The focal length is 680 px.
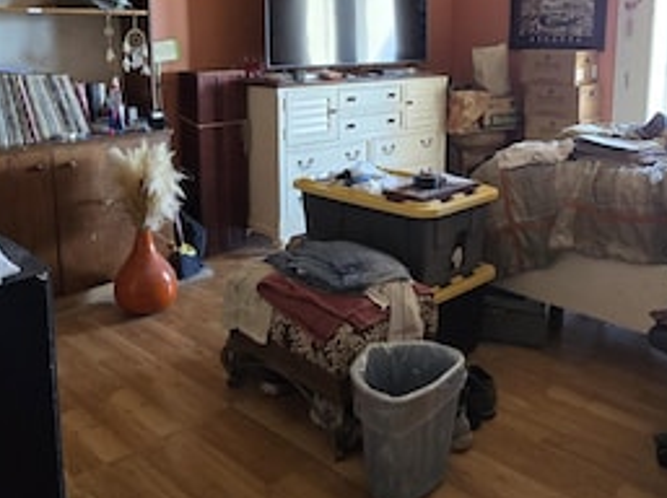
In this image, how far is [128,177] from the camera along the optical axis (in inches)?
117

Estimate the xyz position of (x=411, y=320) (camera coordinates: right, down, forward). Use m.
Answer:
(0.25, 0.21, 2.21)

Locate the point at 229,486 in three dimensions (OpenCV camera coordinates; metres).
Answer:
(-0.29, 0.65, 2.08)

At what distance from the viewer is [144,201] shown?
2.99 meters

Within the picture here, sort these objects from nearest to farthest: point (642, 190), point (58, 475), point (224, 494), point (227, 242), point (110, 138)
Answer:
1. point (58, 475)
2. point (224, 494)
3. point (642, 190)
4. point (110, 138)
5. point (227, 242)

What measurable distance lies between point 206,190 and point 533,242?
193 cm

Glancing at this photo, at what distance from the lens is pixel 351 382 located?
2105 mm

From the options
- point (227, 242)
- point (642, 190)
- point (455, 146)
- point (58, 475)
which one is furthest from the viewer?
point (455, 146)

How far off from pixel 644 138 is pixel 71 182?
8.47 feet

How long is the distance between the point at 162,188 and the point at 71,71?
906 mm

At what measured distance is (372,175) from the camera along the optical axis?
2.79 metres

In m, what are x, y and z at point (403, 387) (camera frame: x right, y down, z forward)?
(0.21, 0.40, 2.14)

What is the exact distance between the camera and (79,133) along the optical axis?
3124 millimetres

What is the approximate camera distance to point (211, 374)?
2.65 metres

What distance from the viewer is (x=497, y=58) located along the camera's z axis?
4789mm

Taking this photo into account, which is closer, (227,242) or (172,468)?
(172,468)

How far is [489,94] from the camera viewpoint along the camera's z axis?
15.4 ft

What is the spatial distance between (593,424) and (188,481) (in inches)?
51.0

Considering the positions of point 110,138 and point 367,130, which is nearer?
point 110,138

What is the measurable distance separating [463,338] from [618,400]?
58 centimetres

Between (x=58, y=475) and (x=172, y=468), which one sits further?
(x=172, y=468)

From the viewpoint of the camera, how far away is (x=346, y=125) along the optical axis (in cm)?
407

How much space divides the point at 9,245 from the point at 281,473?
148 centimetres
